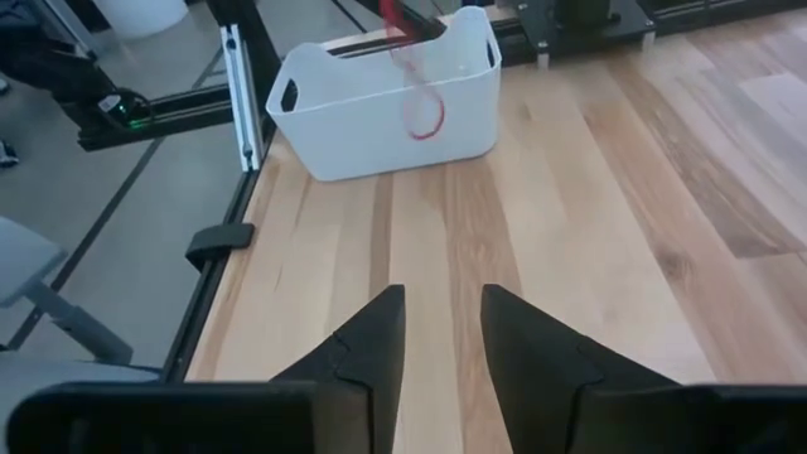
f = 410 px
Where along the depth axis is the bin at [366, 114], counting from the camera? (Unit: centimeters) Leave out the unit.
32.5

Need the vertical delta between the gripper's pointing axis and the bin at [366, 114] in end-effector coordinates. (Unit: centimeters) Leave out the unit. Use signs: + is up.
2.8

How far apart sideways are the gripper tips and the bin at [366, 114], and in what direction? (Unit: centimeters) Leave out the unit. Positive means left.
4.3

